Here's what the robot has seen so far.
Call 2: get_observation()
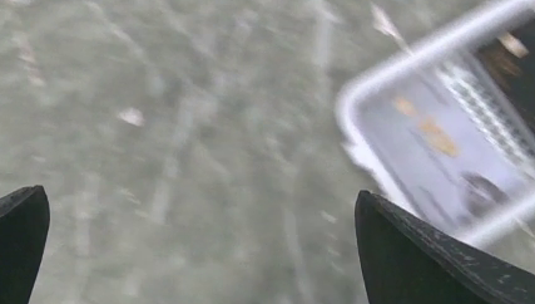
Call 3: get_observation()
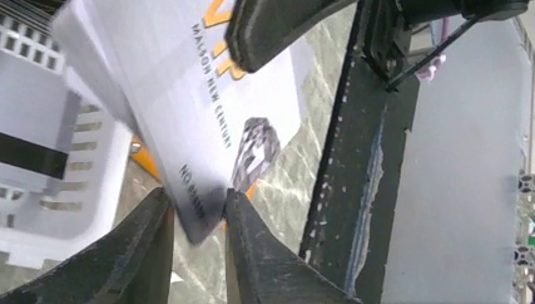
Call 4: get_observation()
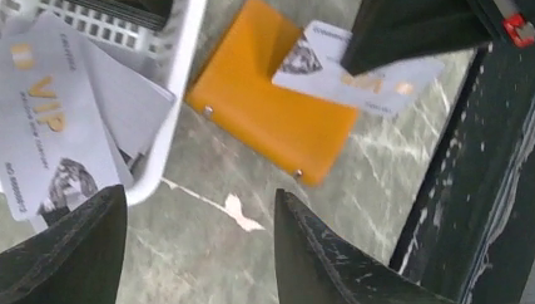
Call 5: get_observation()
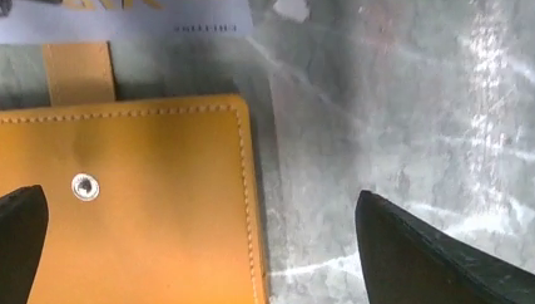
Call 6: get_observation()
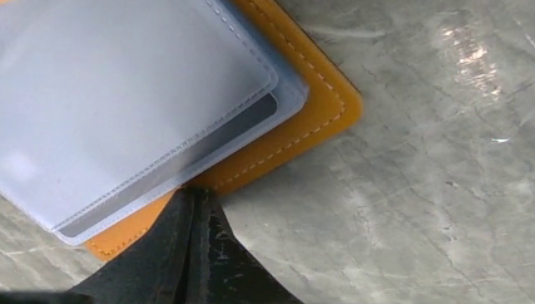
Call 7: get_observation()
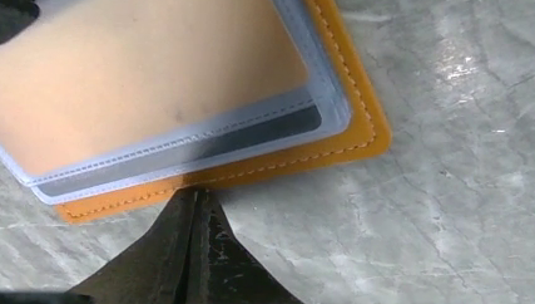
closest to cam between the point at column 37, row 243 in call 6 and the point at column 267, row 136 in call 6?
the point at column 267, row 136 in call 6
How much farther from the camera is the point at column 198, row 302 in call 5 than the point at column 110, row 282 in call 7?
97 mm
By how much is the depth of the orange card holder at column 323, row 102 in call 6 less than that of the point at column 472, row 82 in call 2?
224 mm
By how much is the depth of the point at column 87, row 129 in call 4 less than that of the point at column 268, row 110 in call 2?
81 mm
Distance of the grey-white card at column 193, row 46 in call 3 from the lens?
118 mm
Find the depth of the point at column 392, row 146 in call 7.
129 mm
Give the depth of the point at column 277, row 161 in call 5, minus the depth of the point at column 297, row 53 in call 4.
-131 mm
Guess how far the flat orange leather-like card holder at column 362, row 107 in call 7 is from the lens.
119 mm
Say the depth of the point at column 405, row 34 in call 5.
156 mm
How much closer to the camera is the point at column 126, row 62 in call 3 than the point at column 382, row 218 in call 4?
292 mm
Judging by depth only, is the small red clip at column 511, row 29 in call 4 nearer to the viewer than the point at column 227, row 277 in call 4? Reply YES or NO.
YES
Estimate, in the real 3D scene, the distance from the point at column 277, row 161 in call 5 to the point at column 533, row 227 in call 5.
83 mm
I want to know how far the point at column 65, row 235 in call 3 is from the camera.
224 mm
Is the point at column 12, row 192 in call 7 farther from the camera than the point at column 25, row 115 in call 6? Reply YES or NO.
YES
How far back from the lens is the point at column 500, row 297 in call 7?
153 mm
